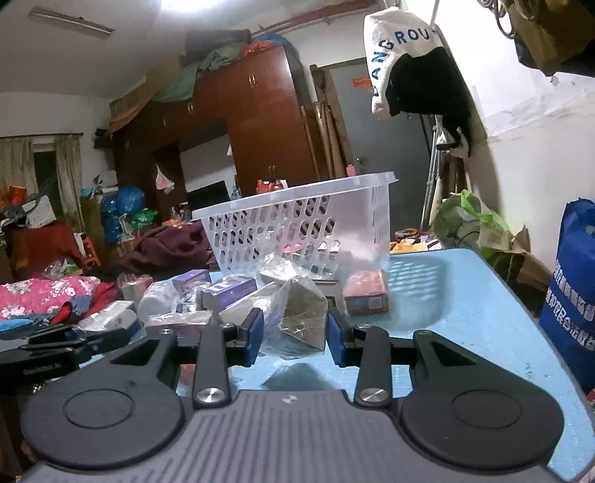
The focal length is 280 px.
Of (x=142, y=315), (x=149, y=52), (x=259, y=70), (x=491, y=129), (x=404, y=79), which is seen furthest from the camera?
(x=149, y=52)

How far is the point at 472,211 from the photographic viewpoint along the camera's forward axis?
2.085ft

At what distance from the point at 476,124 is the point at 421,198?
5.197ft

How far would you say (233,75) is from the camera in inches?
94.82

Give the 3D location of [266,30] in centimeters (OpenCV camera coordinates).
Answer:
(-33.2, -258.9, 254.3)

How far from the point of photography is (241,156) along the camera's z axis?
2629 millimetres

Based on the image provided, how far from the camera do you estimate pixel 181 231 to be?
3.783 feet

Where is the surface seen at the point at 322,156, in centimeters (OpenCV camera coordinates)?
(27.0, -89.2, 261.4)

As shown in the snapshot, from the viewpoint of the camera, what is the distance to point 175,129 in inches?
109.76

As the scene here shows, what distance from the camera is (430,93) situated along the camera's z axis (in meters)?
1.005

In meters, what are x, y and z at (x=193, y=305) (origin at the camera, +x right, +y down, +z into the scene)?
(-0.098, 0.056, 0.252)

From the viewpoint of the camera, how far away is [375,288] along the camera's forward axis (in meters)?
0.255

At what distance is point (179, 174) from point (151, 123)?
2.674 feet

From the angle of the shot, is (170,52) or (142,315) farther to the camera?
(170,52)

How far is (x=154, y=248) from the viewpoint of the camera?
1.101m

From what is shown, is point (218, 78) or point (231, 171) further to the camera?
point (231, 171)

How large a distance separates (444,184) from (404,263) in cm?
152.2

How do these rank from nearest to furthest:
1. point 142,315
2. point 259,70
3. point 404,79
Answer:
point 142,315, point 404,79, point 259,70

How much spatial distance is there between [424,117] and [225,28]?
2.619 metres

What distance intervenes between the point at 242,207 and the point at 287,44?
2.989 meters

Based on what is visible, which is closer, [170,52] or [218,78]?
[218,78]

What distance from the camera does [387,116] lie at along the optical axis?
3.681ft

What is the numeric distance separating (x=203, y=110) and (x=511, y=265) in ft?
9.814
